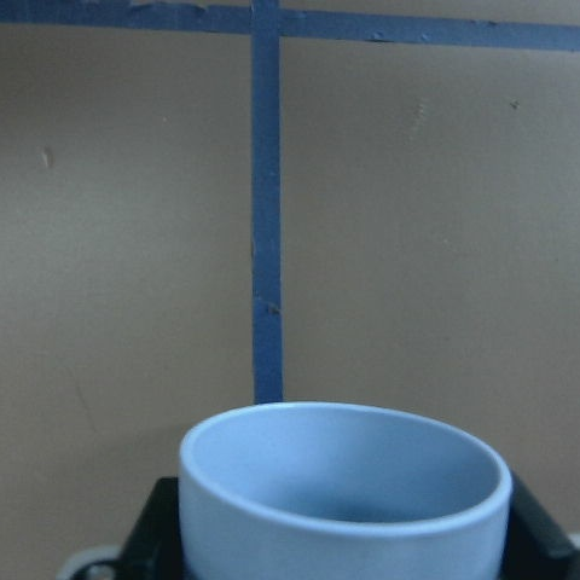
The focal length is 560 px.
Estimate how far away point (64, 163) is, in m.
0.19
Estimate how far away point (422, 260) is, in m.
0.20
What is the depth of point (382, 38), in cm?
20.5
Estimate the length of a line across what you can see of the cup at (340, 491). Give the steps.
Actual span ≈ 8.1 cm
Opposite edges: (179, 491), (510, 491)
Span in pixels = 510 - 179 = 331 px
